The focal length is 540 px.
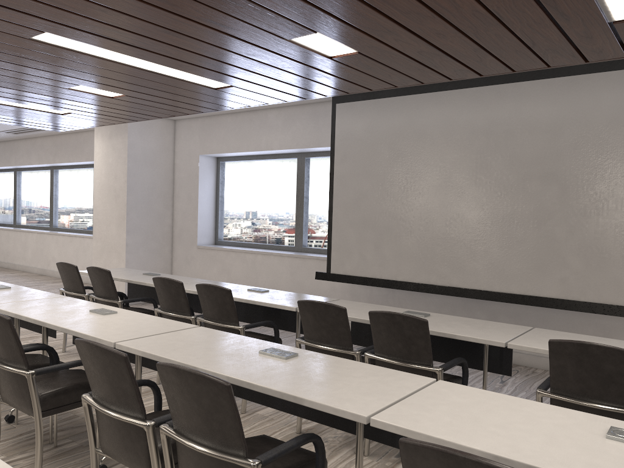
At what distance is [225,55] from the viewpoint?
11.3 ft

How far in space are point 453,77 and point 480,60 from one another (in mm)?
432

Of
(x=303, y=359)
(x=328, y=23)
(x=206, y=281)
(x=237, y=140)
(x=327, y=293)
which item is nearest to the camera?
(x=303, y=359)

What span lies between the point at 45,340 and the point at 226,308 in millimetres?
1282

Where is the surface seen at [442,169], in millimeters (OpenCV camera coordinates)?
(1289, -639, 5353)

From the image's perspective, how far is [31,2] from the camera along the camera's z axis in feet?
8.64

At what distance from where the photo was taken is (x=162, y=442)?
208 centimetres

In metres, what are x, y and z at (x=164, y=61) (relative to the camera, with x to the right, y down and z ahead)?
(-0.99, -1.15, 3.61)

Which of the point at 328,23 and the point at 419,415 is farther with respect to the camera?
the point at 328,23

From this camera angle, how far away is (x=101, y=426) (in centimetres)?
235

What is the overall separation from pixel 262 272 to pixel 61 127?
10.6ft

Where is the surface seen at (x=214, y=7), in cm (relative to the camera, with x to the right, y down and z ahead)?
(-47, -110, 262)

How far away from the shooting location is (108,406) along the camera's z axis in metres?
2.25

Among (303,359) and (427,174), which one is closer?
(303,359)

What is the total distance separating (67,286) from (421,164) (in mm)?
3714

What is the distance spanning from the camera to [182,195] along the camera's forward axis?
872 centimetres

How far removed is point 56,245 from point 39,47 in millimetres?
8620

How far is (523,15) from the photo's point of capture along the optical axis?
260 centimetres

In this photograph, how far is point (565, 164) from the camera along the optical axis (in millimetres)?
4672

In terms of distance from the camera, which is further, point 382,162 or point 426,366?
point 382,162

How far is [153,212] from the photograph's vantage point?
8556mm

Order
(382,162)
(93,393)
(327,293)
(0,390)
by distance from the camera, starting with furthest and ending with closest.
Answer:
(327,293)
(382,162)
(0,390)
(93,393)

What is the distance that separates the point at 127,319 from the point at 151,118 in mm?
3179
